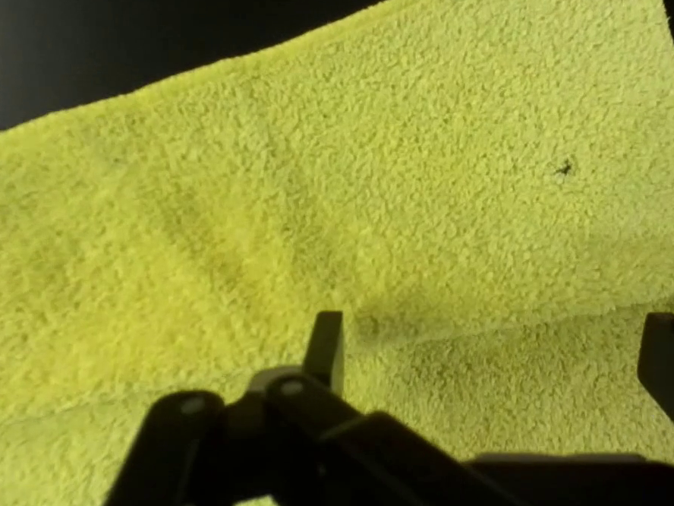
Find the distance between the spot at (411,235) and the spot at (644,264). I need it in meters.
0.087
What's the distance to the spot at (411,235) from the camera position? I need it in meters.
0.188
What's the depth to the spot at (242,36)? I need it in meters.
0.189
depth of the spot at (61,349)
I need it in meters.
0.184
